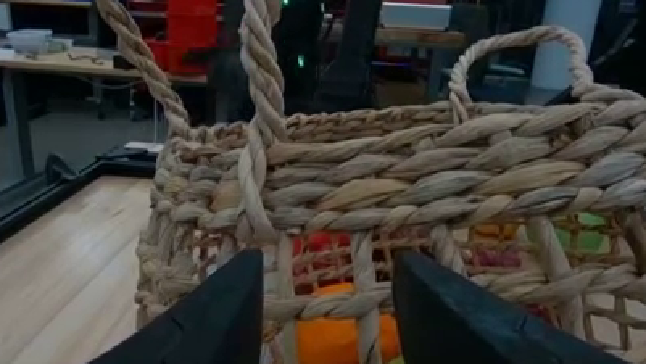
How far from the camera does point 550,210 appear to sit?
0.144 meters

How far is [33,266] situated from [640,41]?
0.730 metres

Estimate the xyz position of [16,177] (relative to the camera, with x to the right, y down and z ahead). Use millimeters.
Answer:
(-1761, -24, 2874)

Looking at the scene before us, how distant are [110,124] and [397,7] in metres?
2.455

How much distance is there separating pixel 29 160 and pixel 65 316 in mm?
2766

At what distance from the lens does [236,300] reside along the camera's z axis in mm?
78

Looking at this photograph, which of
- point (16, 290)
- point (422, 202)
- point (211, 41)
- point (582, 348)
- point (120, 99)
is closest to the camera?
point (582, 348)

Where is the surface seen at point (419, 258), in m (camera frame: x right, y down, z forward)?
(0.018, 0.015, 0.101)

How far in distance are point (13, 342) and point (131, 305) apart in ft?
0.315

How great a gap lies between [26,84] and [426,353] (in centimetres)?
307.3

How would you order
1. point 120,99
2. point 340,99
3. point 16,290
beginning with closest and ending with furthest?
1. point 16,290
2. point 340,99
3. point 120,99

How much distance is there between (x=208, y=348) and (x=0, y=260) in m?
0.546

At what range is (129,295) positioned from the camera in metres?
0.468

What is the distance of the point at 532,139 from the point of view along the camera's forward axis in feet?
0.504

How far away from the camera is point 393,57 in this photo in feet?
8.614

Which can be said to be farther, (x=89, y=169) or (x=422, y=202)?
(x=89, y=169)

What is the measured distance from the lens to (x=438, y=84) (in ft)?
7.926

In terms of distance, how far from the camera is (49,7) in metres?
3.497

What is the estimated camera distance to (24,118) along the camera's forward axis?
270.1 centimetres

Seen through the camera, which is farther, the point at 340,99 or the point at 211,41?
the point at 211,41

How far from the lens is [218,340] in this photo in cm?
6.6

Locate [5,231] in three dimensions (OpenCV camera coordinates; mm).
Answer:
(-352, 54, 553)
